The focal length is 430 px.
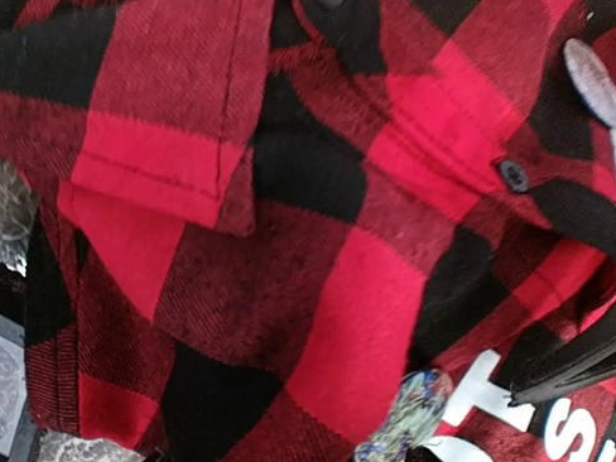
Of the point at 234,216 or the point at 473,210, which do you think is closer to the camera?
the point at 234,216

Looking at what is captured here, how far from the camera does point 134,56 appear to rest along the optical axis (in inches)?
3.17

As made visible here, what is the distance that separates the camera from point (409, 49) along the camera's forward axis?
11.8 cm

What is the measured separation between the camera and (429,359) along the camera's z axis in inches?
5.03

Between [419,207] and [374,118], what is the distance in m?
0.028

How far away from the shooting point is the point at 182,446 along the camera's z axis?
0.303 ft

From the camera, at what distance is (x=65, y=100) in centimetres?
8.1

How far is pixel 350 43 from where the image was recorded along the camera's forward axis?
0.343ft

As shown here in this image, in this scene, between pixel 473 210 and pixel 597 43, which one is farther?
pixel 597 43

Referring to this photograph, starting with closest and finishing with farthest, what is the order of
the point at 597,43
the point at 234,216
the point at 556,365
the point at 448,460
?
the point at 234,216, the point at 556,365, the point at 448,460, the point at 597,43

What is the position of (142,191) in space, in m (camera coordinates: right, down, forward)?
(-0.035, -0.009, 0.087)

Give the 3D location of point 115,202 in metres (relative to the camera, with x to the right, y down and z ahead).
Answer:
(-0.044, -0.007, 0.092)

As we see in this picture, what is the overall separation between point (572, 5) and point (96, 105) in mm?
173

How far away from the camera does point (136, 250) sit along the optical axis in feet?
0.313

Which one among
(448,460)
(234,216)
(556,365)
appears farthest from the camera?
(448,460)

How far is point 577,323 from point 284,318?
13.1 cm

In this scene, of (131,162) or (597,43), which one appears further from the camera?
(597,43)

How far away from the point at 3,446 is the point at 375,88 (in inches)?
6.59

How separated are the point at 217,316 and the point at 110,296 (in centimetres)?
3.7

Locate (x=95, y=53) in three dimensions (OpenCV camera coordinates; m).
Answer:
(-0.044, -0.038, 0.078)

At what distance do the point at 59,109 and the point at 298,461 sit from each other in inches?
3.56

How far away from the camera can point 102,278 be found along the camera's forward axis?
107 mm

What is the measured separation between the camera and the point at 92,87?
81 mm
